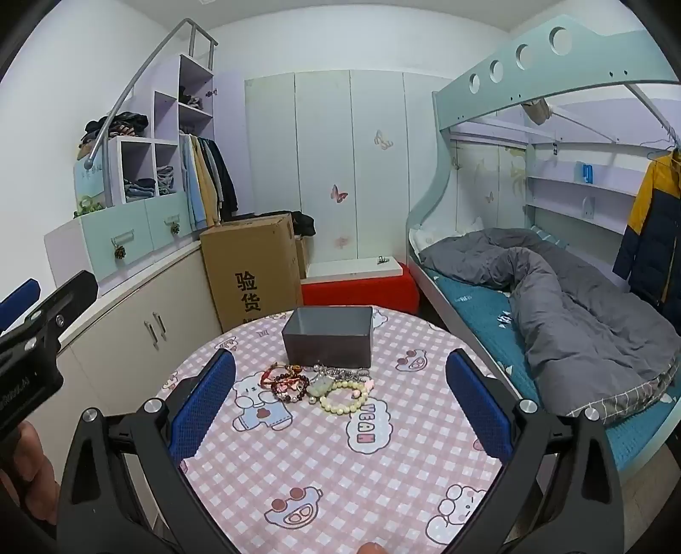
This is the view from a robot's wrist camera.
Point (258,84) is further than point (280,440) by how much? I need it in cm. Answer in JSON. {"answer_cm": 119}
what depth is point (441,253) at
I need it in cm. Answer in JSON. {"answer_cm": 155}
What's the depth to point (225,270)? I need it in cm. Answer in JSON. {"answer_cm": 124}
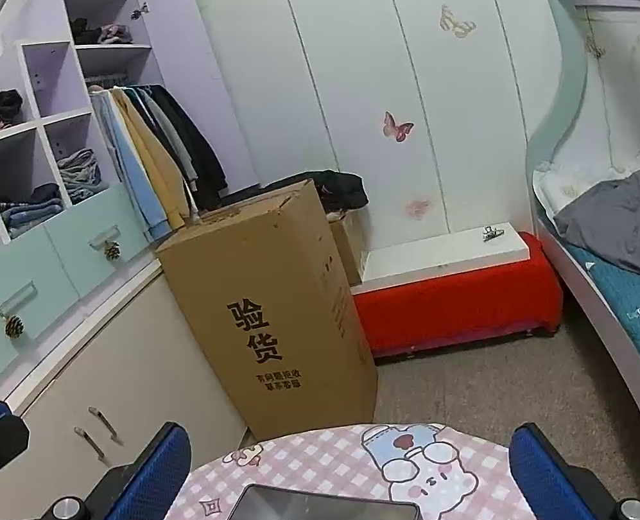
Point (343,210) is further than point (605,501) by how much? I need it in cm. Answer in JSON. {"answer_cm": 141}
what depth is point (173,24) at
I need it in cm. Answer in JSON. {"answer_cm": 140}
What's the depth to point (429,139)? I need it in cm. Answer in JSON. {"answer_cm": 151}
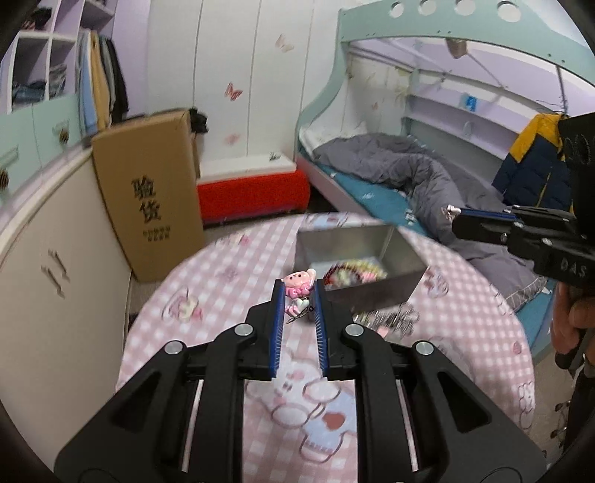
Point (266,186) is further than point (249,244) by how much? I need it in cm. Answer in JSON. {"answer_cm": 111}
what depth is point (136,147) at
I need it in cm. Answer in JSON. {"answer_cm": 70}
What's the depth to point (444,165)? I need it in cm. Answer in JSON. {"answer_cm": 126}
